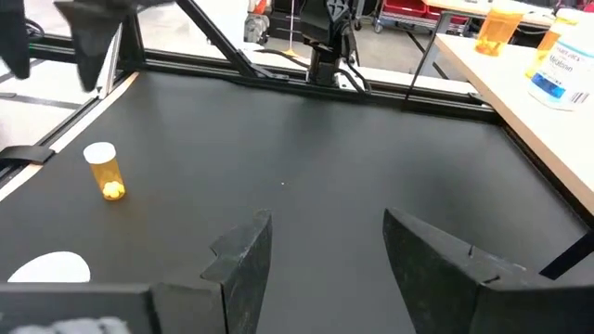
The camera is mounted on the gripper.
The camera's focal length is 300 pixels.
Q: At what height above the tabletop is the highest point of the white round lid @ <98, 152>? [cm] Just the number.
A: 6.1
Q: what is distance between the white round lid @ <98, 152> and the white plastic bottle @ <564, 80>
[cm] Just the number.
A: 46.9
